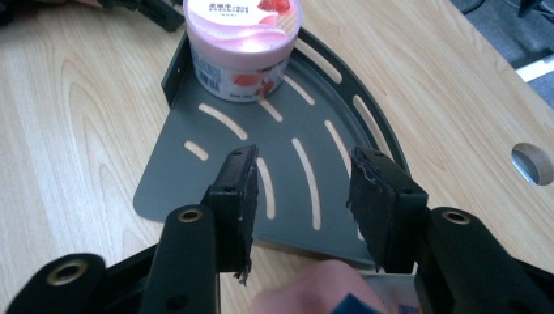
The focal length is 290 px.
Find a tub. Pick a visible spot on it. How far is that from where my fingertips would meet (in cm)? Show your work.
Where the fingertips would meet: at (298, 173), depth ≈ 11.2 cm
Tub: at (242, 45), depth ≈ 21.7 cm
Ahead = object depth - fingertip depth = 21.7 - 11.2 = 10.5 cm
Right of the fingertips ≈ -3.5 cm
Down from the fingertips ≈ -9.2 cm
Straight-line distance = √(ahead² + right² + down²) = √(10.5² + (-3.5)² + (-9.2)²) = 14.4 cm
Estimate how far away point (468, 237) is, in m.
0.063
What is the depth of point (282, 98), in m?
0.288
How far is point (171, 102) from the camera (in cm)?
26.2
